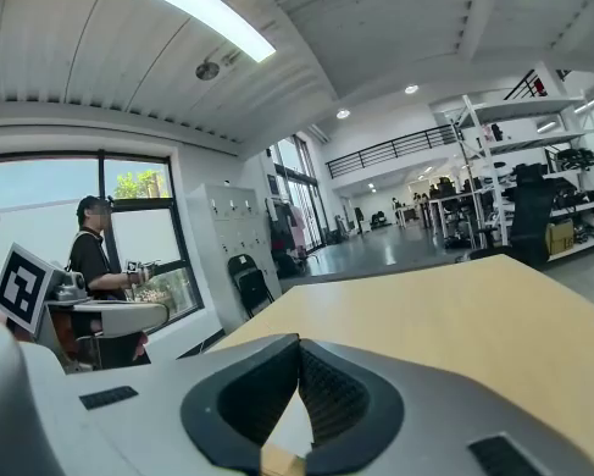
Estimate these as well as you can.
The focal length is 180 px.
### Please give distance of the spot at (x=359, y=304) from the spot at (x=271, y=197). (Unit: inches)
127.9

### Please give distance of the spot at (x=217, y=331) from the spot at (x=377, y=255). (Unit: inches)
103.0

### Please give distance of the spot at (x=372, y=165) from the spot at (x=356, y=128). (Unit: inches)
39.2

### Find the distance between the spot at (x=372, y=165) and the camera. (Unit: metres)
4.104

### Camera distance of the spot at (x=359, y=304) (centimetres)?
56.4

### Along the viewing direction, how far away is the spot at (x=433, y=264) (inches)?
76.8

